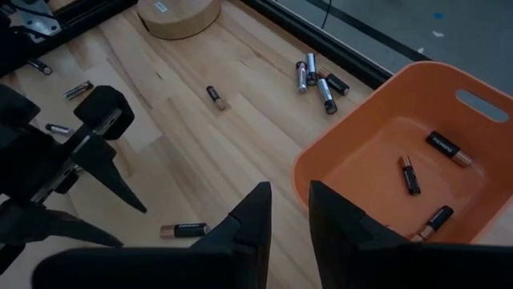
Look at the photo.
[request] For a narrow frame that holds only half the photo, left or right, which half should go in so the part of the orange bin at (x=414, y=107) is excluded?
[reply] left
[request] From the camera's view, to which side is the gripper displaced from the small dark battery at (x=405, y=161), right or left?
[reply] left
